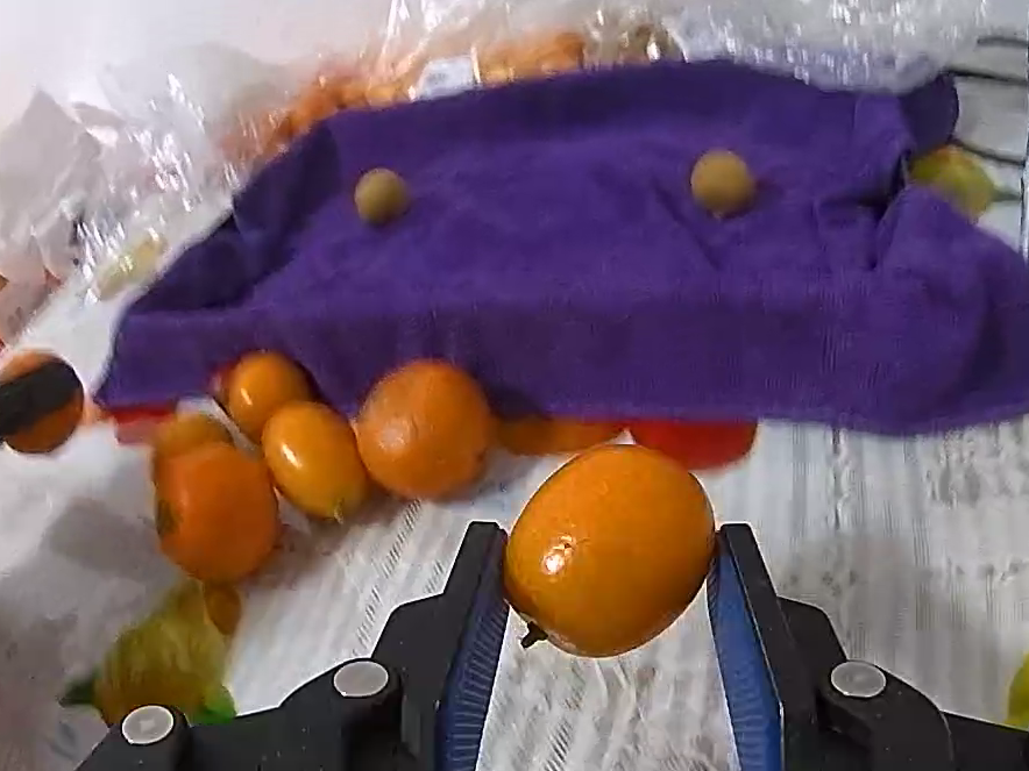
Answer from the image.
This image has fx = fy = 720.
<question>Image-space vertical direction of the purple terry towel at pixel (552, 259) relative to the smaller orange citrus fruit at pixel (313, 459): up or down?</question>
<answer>Up</answer>
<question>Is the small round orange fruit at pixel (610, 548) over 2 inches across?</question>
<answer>No</answer>
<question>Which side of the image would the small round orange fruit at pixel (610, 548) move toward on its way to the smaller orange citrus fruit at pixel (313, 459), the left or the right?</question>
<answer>Left</answer>
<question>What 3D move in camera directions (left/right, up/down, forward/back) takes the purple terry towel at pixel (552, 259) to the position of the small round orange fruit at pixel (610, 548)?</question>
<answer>Right by 0.9 inches, down by 2.7 inches, back by 7.1 inches</answer>
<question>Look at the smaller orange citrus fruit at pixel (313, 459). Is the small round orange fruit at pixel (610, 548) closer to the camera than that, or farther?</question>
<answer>Closer</answer>
